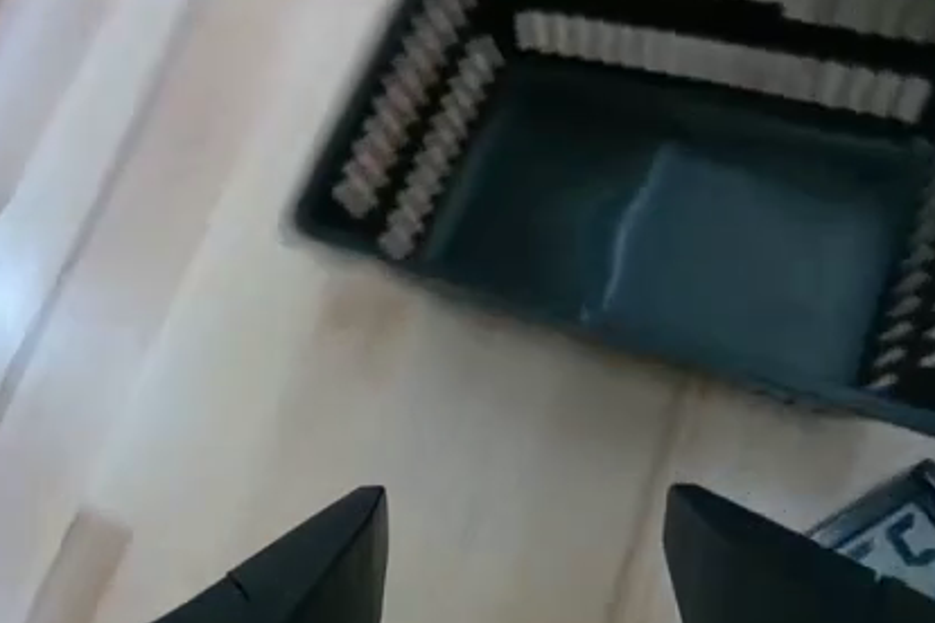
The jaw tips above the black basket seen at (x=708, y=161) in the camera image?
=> No.
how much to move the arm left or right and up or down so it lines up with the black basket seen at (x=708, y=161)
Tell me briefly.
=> The offset is 2.4 in right and 1.7 in up.
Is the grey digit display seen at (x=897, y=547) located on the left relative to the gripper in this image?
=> no
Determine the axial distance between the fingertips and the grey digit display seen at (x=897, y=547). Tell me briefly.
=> Approximately 1.9 in.
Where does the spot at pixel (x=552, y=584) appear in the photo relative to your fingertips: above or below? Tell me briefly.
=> The spot at pixel (x=552, y=584) appears below the fingertips in the photo.
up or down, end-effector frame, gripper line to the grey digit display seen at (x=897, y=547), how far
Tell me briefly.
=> 1.4 in down.
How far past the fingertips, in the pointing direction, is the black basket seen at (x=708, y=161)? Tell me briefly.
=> 5.0 in along the approach axis.
